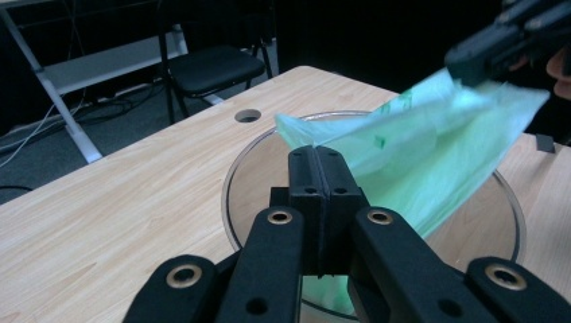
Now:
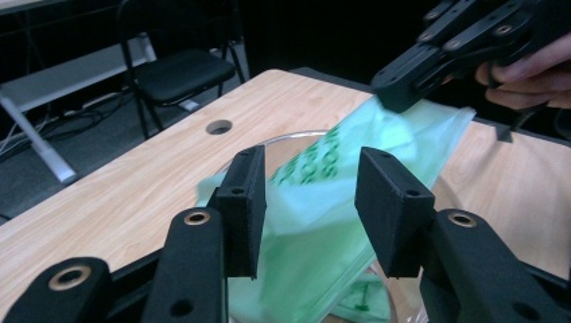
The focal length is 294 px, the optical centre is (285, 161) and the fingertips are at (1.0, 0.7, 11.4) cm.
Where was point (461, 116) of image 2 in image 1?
[530, 98]
